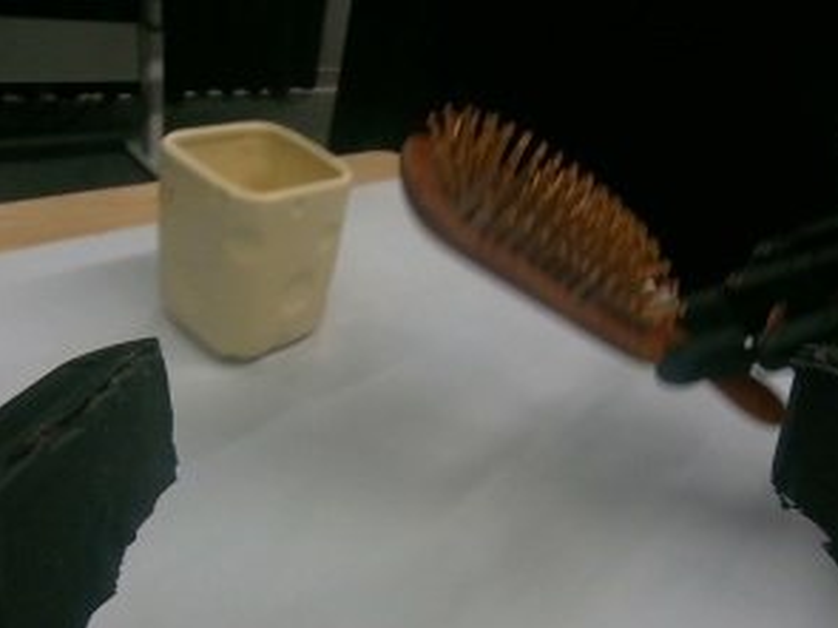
What distance separates the cup from the camera? Round it. Answer: The cup appears at a camera distance of 31 cm.
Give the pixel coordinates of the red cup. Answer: This photo doesn't show any red cup.
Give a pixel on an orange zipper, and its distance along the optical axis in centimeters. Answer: There isn't an orange zipper in this view.
